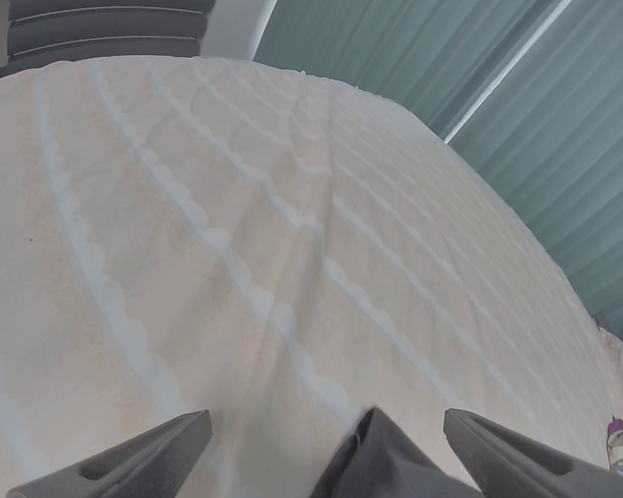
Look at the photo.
The depth of pixel (x=445, y=106) is 1.25 m.
The depth of pixel (x=306, y=421) is 0.12 m.
The depth of pixel (x=434, y=113) is 1.30 m.
The depth of pixel (x=491, y=171) is 1.21 m.
The depth of pixel (x=507, y=314) is 0.31 m.
